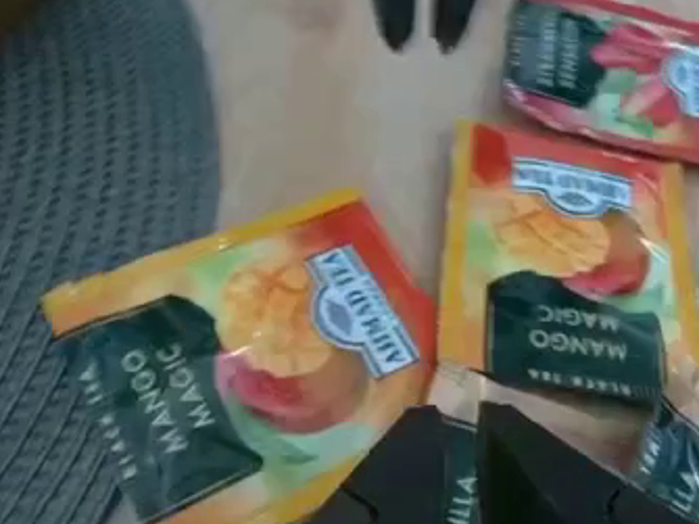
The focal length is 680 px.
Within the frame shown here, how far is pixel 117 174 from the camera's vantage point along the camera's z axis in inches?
6.52

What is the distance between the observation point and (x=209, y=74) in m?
0.186

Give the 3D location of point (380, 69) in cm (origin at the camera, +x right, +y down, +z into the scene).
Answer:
(0.9, -5.4, 19.6)

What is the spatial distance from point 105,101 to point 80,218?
0.036m

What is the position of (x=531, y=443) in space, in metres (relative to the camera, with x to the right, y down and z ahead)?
(0.024, 0.024, 0.086)

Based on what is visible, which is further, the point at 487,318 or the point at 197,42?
the point at 197,42

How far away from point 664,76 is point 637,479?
0.428 feet

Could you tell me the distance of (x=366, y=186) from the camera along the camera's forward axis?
0.567ft

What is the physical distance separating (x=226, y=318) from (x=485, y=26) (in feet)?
0.419

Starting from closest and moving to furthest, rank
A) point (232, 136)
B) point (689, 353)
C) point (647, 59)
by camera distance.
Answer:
point (689, 353), point (232, 136), point (647, 59)

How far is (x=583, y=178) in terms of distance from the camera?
0.577 ft

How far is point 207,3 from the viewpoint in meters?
0.202

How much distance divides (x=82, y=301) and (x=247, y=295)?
0.110ft

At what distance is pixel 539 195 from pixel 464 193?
0.76 inches

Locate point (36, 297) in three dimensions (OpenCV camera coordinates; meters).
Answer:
(-0.066, 0.008, 0.146)

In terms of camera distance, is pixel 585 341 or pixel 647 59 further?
pixel 647 59

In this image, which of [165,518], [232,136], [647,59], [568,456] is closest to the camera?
[568,456]

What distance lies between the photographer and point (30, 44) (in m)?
0.184

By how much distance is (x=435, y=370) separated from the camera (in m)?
0.143

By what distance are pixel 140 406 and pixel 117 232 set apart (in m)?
0.044

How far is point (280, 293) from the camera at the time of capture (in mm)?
148

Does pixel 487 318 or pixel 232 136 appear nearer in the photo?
pixel 487 318

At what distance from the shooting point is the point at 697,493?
12.3 centimetres
